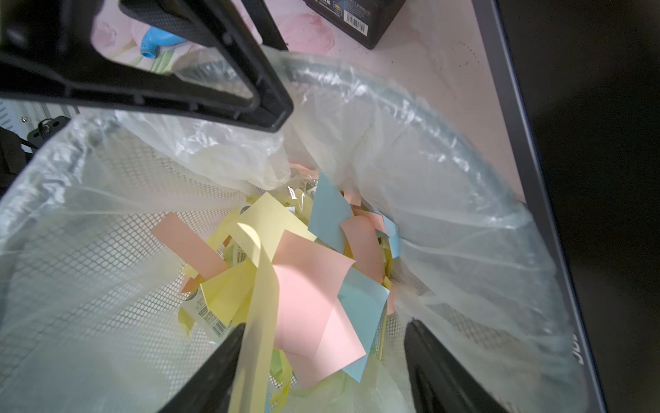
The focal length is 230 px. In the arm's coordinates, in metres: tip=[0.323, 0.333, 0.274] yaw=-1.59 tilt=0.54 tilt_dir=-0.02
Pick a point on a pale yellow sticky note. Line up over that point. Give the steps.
Pale yellow sticky note: pixel (225, 290)
Going straight down, the gripper lands at: (327, 291)
Error right in the picture ≈ -0.080 m
Error up in the picture ≈ -0.008 m
Picture right, in the arm's axes = (cos(yaw), sin(yaw)) = (cos(-1.59), sin(-1.59)) = (-0.019, -1.000)
Picture up, in the arm's axes = (-sin(yaw), cos(yaw)) = (1.000, -0.019)
Move = error right × picture right + error up × picture up = -0.080 × (-0.019, -1.000) + (-0.008) × (1.000, -0.019) = (-0.006, 0.080) m
Target = tip + move = (0.323, 0.333) + (-0.006, 0.080) = (0.317, 0.413) m
Distance to move = √((-0.006)² + 0.080²) = 0.080 m
Lined up to begin with (within 0.02 m)? 0.080 ≥ 0.02, so no
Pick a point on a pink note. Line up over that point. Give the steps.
Pink note: pixel (173, 233)
Going straight down, the gripper lands at: (327, 291)
Error right in the picture ≈ -0.110 m
Error up in the picture ≈ 0.034 m
Picture right, in the arm's axes = (cos(yaw), sin(yaw)) = (cos(-1.59), sin(-1.59)) = (-0.019, -1.000)
Picture up, in the arm's axes = (-sin(yaw), cos(yaw)) = (1.000, -0.019)
Move = error right × picture right + error up × picture up = -0.110 × (-0.019, -1.000) + 0.034 × (1.000, -0.019) = (0.036, 0.109) m
Target = tip + move = (0.323, 0.333) + (0.036, 0.109) = (0.359, 0.442) m
Distance to move = √(0.036² + 0.109²) = 0.115 m
Lined up to begin with (within 0.02 m)? 0.115 ≥ 0.02, so no
